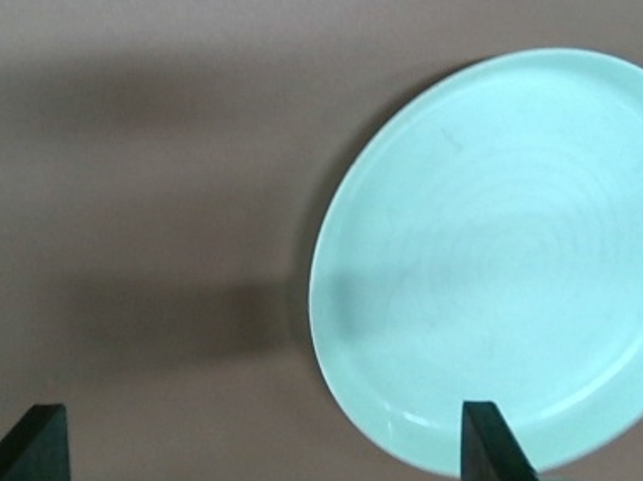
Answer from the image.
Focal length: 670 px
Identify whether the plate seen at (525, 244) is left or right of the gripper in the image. right
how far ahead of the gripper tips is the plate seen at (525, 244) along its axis ~0.115 metres
